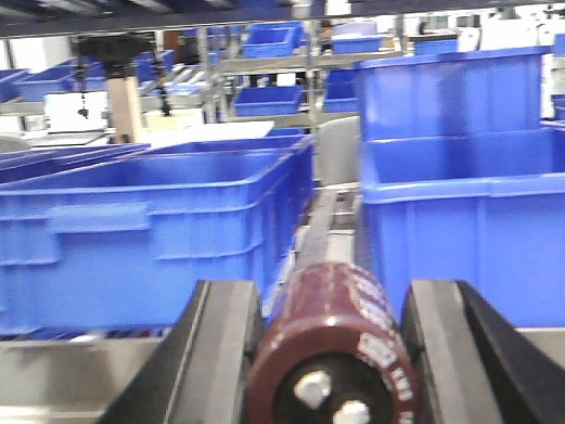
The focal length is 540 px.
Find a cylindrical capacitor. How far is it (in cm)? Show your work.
Pixel: (331, 348)
Opposite edges: (256, 355), (408, 355)
Size in pixels = 408 - 256 = 152 px
Real size: about 2.7 cm
Distance from the camera = focal length * real size / size in pixels = 540 * 2.7 / 152 = 9.6 cm
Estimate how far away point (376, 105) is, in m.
0.90
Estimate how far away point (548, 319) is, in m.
0.53
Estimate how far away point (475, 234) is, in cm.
50.6
